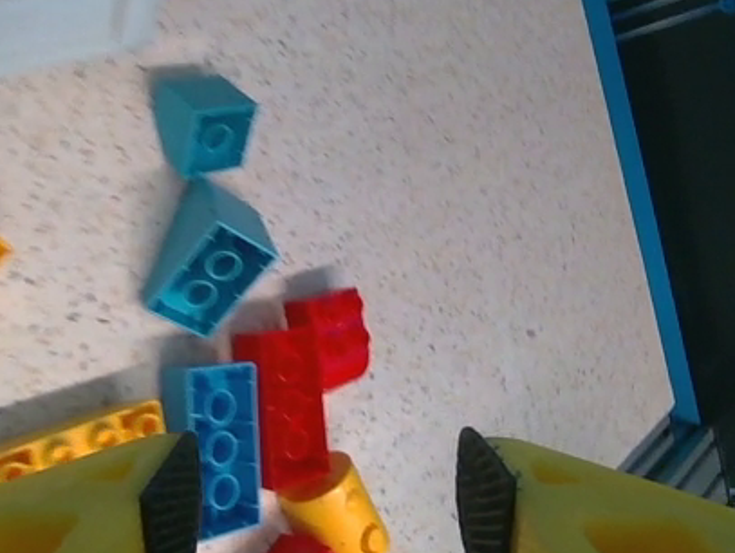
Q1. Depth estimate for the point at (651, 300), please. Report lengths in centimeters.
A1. 61 cm

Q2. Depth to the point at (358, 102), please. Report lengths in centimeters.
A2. 38 cm

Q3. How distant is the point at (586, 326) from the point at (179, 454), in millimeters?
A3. 483 mm

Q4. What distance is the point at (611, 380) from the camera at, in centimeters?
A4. 55 cm

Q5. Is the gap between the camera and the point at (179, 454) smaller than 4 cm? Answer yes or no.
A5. No

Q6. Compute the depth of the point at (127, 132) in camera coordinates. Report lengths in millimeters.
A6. 277 mm

